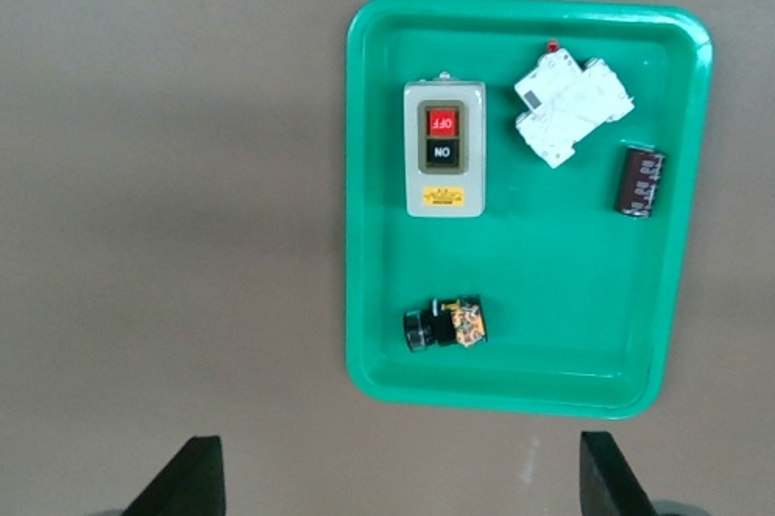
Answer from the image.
Q: the green tray @ x=574, y=279 how wide
Roughly is fine.
A: Approximately 26cm.
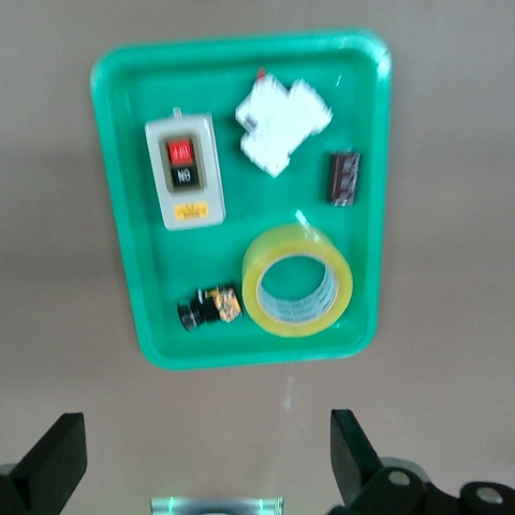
Q: the tape @ x=308, y=315 how wide
Roughly is fine.
A: Approximately 11cm.
